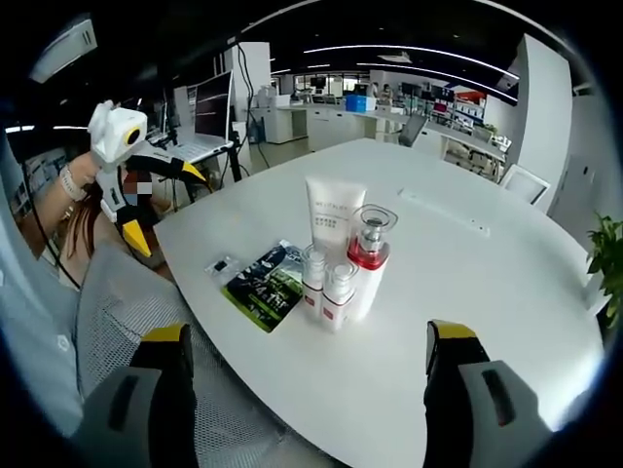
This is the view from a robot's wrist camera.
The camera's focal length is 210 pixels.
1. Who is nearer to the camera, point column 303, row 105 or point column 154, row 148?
point column 154, row 148
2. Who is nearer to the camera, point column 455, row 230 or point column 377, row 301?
point column 377, row 301
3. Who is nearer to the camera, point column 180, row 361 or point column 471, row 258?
point column 180, row 361
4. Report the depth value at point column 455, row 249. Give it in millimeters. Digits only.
363
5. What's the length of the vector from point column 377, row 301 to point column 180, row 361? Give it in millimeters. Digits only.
279
